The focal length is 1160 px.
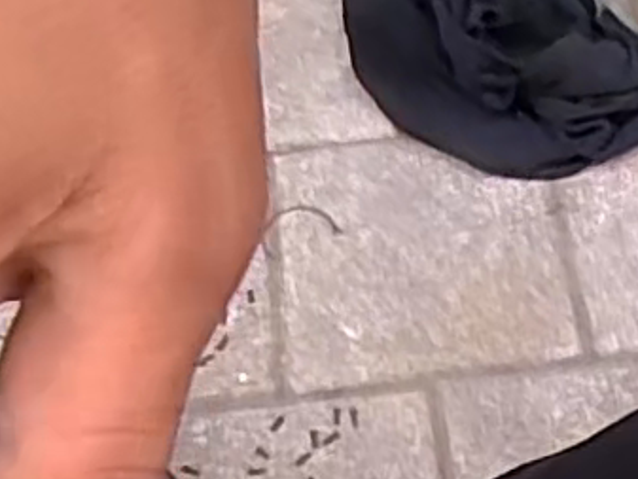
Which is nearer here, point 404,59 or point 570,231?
point 570,231

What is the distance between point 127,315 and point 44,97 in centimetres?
3.2

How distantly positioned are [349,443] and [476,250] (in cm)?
20.7

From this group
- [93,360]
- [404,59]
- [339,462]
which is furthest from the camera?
[404,59]

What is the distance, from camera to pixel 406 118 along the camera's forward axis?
42.24 inches

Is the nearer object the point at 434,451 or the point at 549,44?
the point at 434,451

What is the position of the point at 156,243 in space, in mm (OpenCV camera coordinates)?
(-22, 1, 163)

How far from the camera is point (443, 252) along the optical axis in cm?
100.3

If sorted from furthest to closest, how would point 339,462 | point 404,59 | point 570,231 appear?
point 404,59 → point 570,231 → point 339,462

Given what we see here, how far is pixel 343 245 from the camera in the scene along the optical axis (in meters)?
1.007

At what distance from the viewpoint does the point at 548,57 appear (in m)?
1.001

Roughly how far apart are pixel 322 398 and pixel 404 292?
0.382 ft

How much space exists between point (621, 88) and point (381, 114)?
21.9 cm

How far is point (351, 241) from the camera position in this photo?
1.008m

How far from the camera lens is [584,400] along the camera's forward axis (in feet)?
3.031

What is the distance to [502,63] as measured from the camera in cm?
100.9

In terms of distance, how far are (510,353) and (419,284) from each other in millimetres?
99

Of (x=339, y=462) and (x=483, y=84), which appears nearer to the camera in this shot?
(x=339, y=462)

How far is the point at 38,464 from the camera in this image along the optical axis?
0.541 ft

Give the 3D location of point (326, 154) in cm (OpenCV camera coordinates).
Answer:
(0.7, -7.8, 106.7)

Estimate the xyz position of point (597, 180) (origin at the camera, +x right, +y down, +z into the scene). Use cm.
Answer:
(24.7, -5.2, 102.0)

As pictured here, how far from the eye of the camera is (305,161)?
42.11 inches

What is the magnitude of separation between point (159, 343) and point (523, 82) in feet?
2.893
